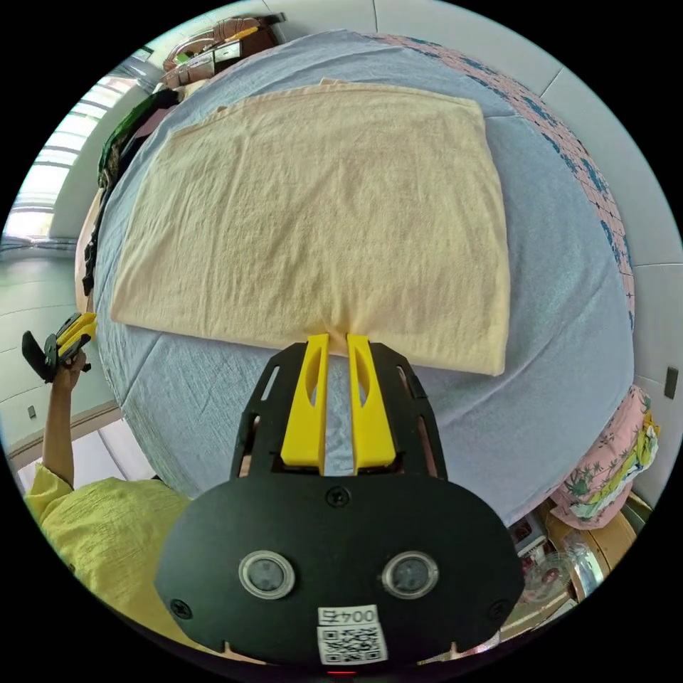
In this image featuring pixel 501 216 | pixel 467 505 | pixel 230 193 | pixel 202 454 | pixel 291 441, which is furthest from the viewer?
pixel 202 454

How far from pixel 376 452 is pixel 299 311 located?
0.13 meters

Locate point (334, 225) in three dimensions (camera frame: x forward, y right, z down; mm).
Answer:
(145, -7, -98)

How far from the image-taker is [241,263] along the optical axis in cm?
16.1

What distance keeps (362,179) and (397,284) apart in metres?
0.10

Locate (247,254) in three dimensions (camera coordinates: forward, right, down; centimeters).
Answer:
(15.8, -8.8, -8.4)

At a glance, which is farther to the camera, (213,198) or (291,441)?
(213,198)

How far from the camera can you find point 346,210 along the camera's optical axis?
0.464 ft

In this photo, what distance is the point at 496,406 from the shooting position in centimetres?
15.5

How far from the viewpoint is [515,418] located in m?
0.15

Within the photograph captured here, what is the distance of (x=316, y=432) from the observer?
0.07 m

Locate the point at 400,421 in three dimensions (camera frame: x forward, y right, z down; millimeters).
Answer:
(70, 22, 28)

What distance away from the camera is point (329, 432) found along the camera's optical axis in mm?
179

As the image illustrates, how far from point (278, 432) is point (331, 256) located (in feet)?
0.43

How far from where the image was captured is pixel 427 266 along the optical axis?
134 mm

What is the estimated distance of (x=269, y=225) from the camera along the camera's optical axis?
152 millimetres

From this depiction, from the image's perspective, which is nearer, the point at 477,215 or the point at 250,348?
the point at 477,215

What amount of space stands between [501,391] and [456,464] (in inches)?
3.56

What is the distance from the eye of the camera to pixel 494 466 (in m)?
0.16

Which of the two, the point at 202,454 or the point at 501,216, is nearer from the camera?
the point at 501,216

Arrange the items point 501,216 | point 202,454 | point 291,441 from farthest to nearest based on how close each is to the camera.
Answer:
1. point 202,454
2. point 501,216
3. point 291,441

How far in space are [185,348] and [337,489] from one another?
240 mm

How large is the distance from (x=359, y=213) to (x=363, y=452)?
6.42 inches
